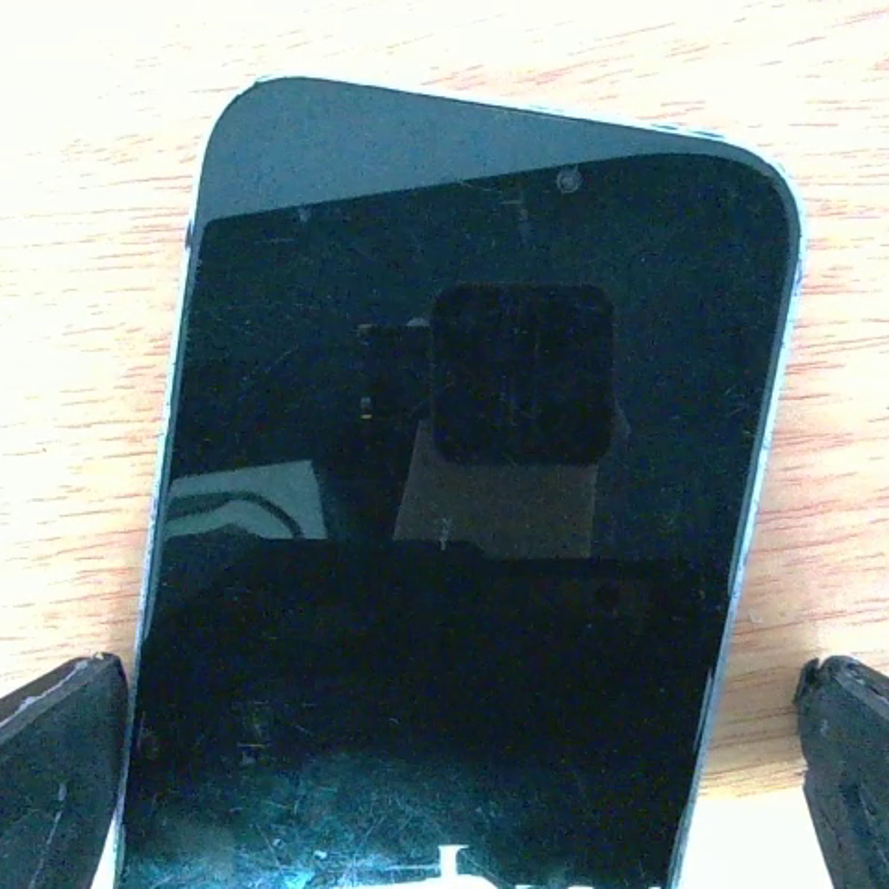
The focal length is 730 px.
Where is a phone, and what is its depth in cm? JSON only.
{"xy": [484, 332], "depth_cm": 9.0}
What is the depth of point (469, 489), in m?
0.091
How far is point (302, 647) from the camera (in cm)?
9.1
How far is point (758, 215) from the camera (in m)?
0.090
